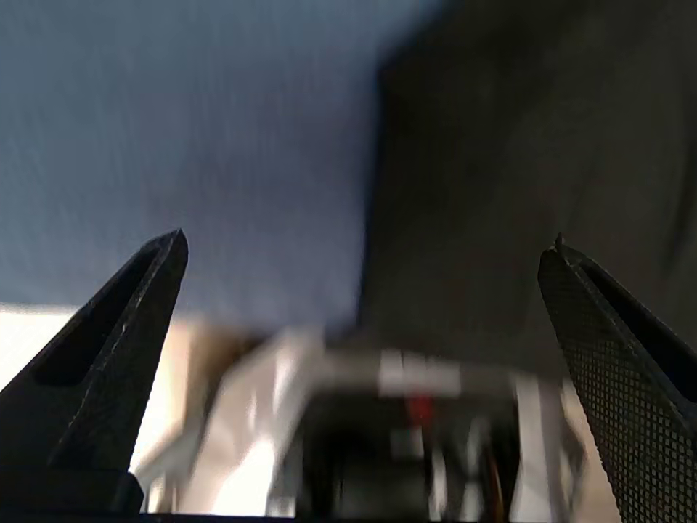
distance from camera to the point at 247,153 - 12.9 centimetres
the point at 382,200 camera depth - 14.4 centimetres
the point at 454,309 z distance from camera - 18.1 centimetres
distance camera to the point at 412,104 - 13.2 centimetres
